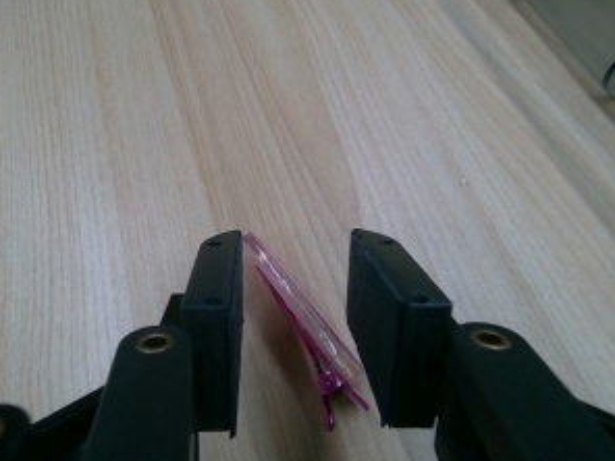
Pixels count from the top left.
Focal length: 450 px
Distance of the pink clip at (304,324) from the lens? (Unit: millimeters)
115 mm.
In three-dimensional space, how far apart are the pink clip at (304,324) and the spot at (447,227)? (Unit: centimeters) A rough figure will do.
5 cm.
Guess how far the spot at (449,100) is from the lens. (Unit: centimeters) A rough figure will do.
16 cm.
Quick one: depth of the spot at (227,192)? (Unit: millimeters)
138 mm.
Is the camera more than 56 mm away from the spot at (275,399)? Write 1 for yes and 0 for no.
1
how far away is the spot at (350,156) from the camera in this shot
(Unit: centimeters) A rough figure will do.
15 cm.
